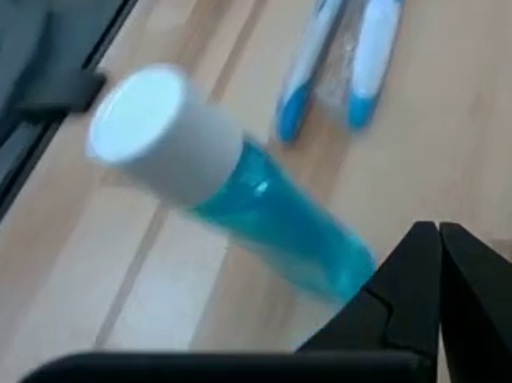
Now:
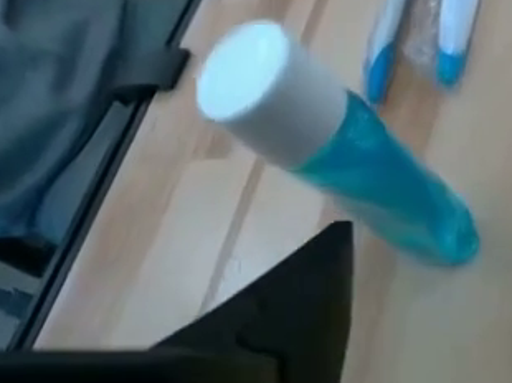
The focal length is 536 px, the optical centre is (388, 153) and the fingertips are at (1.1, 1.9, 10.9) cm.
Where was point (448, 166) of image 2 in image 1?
[352, 206]
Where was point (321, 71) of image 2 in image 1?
[216, 120]
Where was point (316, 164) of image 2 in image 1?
[208, 206]
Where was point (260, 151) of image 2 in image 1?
[151, 191]
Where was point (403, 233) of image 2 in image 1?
[300, 274]
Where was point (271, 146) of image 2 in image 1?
[163, 187]
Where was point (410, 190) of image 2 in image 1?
[305, 234]
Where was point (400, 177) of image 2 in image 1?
[294, 221]
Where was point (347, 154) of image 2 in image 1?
[240, 197]
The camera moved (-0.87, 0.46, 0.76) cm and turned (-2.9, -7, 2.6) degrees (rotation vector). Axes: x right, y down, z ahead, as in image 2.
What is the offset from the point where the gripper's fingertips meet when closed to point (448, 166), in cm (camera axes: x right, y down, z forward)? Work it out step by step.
In image 1: (352, 206)
Lens distortion: small
Without the rotation = (352, 206) rotated by (2.9, 7, -2.6) degrees = (419, 179)
Parallax in x = 419 - 448 = -29 px
Pixels from centre = 419 - 388 = 31 px
Depth = (focal length * move right - pixels from centre * move ahead) / parallax = (536 * (-0.87) - 31 * 0.76) / (-29) = (-466.32 - 23.56) / (-29) = -489.88 / (-29) = 16.9 cm
Right of the camera = (x - centre x) * depth / focal length = (448 - 388) * 16.9 / 536 = 1.9 cm
Down from the camera = (y - centre y) * depth / focal length = (166 - 153) * 16.9 / 536 = 0.4 cm
Offset = (right, down, depth) - fingertips = (1.9, 0.4, 16.9) - (1.1, 1.9, 10.9) = (0.8, -1.5, 6.0) cm
Between the fingers? no
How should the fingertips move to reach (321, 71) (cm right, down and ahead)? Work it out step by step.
In image 1: (216, 120)
Lens distortion: small
Without the rotation = (216, 120) rotated by (2.9, 7, -2.6) degrees = (283, 100)
Parallax in x = 283 - 321 = -38 px
Pixels from centre = 283 - 388 = -105 px
Depth = (focal length * move right - pixels from centre * move ahead) / parallax = (536 * (-0.87) - (-105) * 0.76) / (-38) = (-466.32 - (-79.8)) / (-38) = -386.52 / (-38) = 10.2 cm
Right of the camera = (x - centre x) * depth / focal length = (321 - 388) * 10.2 / 536 = -1.3 cm
Down from the camera = (y - centre y) * depth / focal length = (71 - 153) * 10.2 / 536 = -1.6 cm
Offset = (right, down, depth) - fingertips = (-1.3, -1.6, 10.2) - (1.1, 1.9, 10.9) = (-2.4, -3.5, -0.7) cm
Between the fingers? no
